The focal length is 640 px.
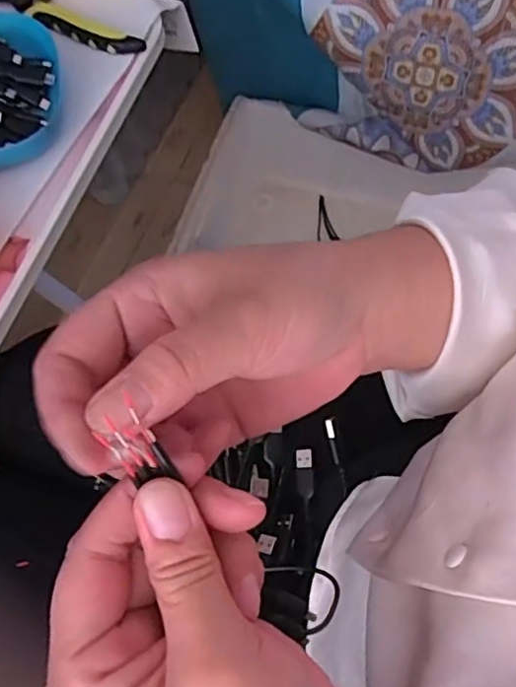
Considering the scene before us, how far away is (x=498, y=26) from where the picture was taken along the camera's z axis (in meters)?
0.736

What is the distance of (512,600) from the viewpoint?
21.0 centimetres

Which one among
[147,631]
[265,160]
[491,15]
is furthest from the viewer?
[265,160]

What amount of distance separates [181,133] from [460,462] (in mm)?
1053

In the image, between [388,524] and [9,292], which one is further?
[9,292]

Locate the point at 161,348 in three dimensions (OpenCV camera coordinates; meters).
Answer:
(-0.029, 0.002, 0.195)

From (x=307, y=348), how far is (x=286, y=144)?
2.767 ft

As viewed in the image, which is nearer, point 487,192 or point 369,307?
point 369,307

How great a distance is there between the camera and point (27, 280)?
17.92 inches

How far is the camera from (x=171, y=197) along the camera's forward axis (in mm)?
1131

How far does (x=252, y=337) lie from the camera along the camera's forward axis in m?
0.206

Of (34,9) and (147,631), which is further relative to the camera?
(34,9)

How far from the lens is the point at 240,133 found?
999 mm

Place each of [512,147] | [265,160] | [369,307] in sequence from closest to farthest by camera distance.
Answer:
[369,307], [512,147], [265,160]

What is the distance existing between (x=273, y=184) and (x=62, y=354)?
905 mm

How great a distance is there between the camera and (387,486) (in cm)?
38.3

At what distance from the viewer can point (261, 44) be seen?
2.950ft

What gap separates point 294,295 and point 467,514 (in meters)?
0.117

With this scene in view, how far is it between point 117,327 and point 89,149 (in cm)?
33.0

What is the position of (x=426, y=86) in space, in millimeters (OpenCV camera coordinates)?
(211, -316, 816)

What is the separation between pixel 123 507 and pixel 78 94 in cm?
41.1

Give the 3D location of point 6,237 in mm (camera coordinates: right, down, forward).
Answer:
(-169, -70, 456)

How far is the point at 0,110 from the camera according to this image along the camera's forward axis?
19.44 inches
